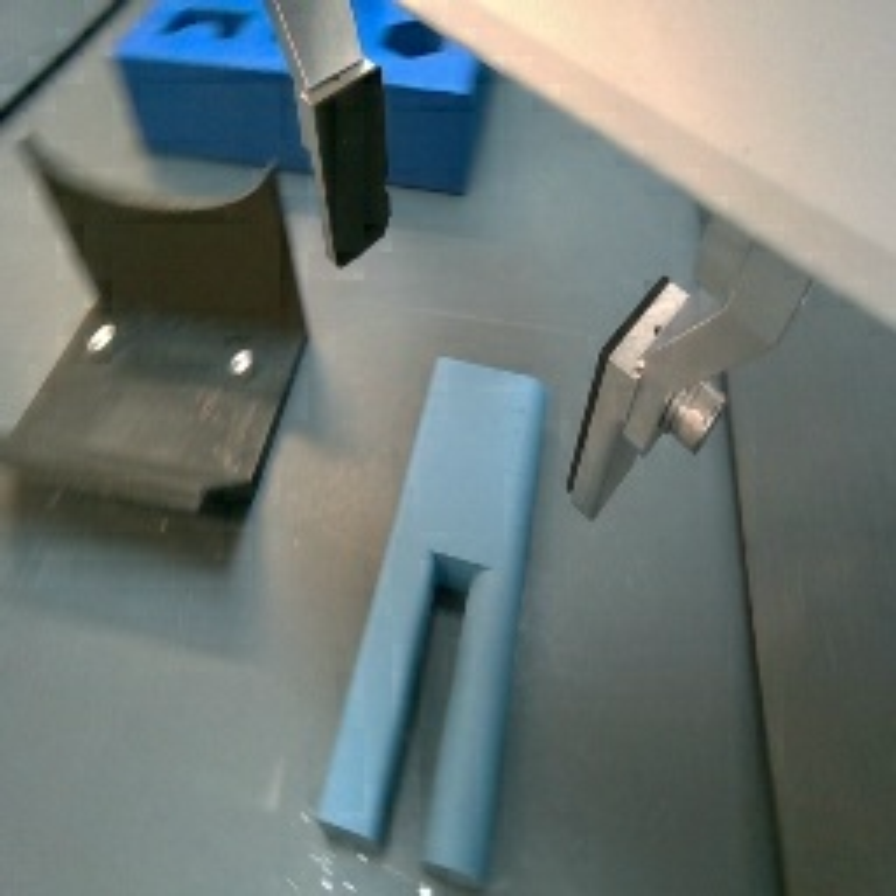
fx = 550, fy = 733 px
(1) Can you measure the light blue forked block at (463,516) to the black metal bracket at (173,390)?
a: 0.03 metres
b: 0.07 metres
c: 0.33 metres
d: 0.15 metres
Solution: d: 0.15 metres
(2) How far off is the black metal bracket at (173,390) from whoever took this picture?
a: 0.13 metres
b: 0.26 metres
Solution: b: 0.26 metres
